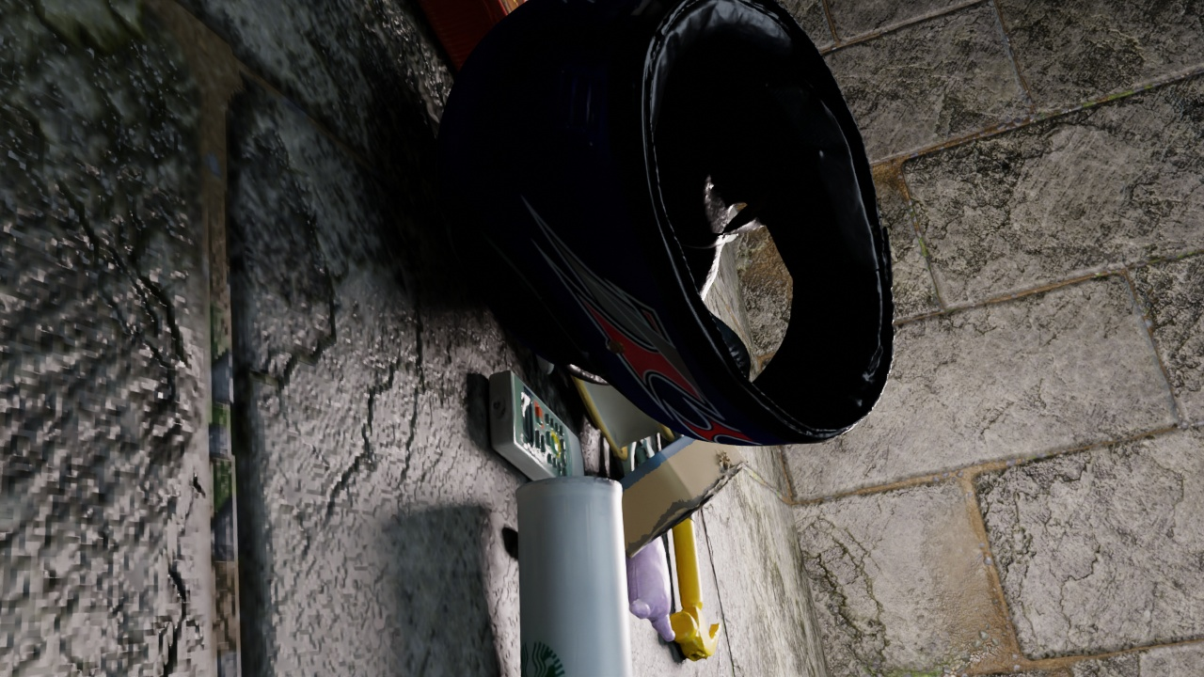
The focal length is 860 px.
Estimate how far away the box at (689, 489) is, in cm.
75.5
